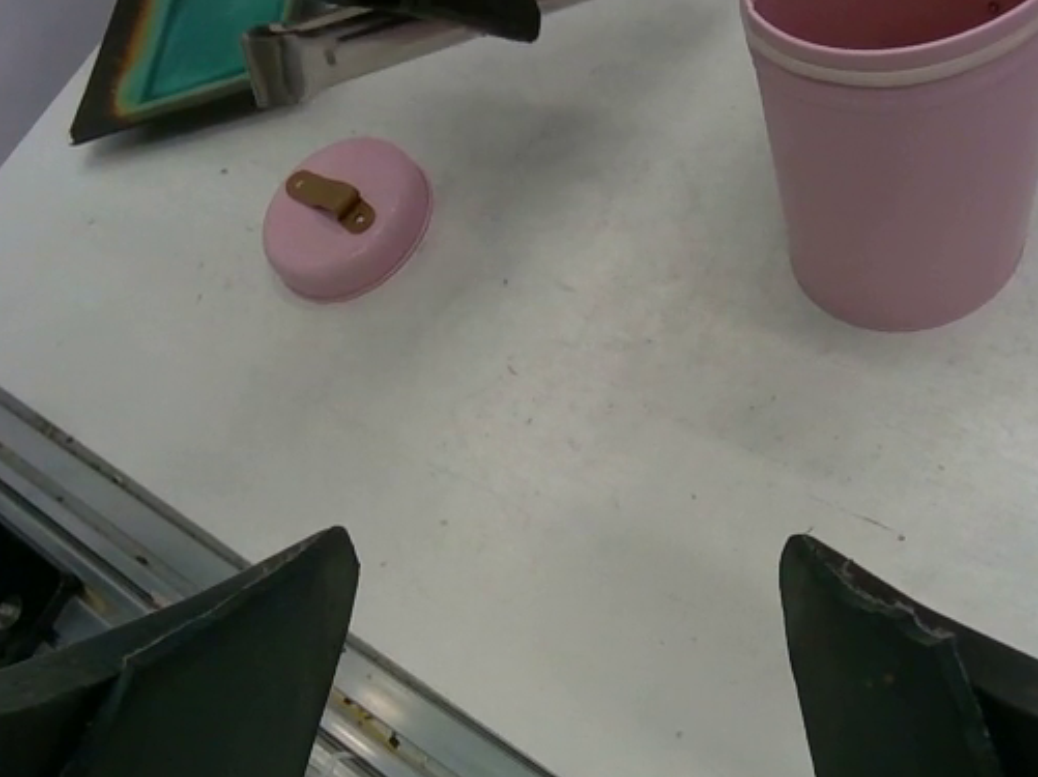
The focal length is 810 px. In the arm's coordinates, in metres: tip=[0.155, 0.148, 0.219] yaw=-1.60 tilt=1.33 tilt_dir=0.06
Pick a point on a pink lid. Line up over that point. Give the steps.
Pink lid: pixel (334, 245)
Where the gripper would land: (749, 708)
Offset right in the picture ≈ -0.219 m
Offset up in the picture ≈ 0.263 m
Picture right, in the arm's axes = (cos(yaw), sin(yaw)) = (cos(-1.60), sin(-1.60)) = (-0.029, -1.000)
Picture up, in the arm's axes = (-sin(yaw), cos(yaw)) = (1.000, -0.029)
Move = offset right · picture right + offset up · picture up = -0.219 · (-0.029, -1.000) + 0.263 · (1.000, -0.029) = (0.269, 0.211) m
New position = tip + move = (0.155, 0.148) + (0.269, 0.211) = (0.424, 0.359) m
Distance to move = √(0.269² + 0.211²) = 0.342 m
Lined up before moving (within 0.02 m)? 0.342 ≥ 0.02, so no
